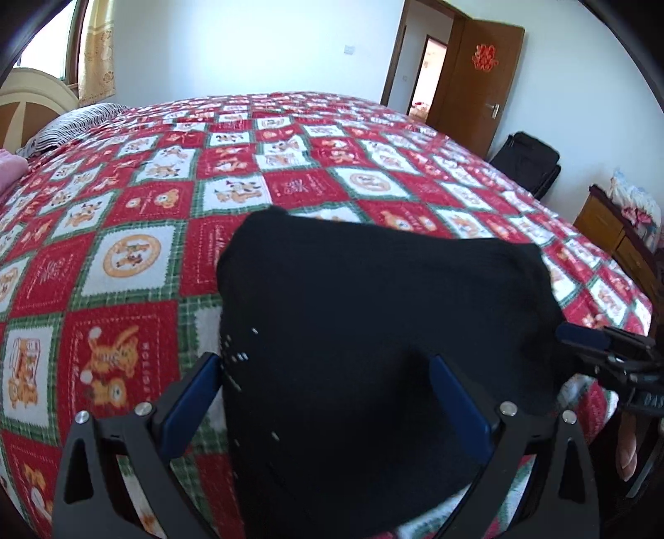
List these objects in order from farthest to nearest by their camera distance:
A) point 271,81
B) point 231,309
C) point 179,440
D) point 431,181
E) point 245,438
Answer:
point 271,81
point 431,181
point 231,309
point 245,438
point 179,440

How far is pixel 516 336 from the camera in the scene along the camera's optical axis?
0.136 m

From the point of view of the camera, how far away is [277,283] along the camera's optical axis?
4.66 inches

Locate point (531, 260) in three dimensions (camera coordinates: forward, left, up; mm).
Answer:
(176, -192, 21)

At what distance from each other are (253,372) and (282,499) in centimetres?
5.6

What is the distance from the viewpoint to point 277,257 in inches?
4.99

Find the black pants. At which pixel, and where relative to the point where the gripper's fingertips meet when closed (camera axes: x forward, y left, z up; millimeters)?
(373, 331), offset (-15, -23, 12)

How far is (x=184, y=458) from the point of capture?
3.43 inches

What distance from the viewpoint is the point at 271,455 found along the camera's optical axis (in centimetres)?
8.3

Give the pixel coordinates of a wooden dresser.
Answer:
[613, 231]

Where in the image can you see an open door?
[477,74]

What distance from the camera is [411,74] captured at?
118.40 inches

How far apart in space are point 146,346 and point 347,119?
27.67 inches

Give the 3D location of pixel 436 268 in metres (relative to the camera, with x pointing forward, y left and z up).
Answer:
(0.146, -0.069, 0.009)

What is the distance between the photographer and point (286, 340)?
0.105m

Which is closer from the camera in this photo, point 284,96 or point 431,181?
point 431,181

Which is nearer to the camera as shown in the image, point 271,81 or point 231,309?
point 231,309

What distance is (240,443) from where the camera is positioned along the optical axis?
8.7cm

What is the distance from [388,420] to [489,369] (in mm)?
73

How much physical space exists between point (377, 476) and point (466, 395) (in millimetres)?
53

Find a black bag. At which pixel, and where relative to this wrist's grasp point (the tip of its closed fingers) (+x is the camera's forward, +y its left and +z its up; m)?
[527, 162], offset (1.316, -1.720, 1.057)
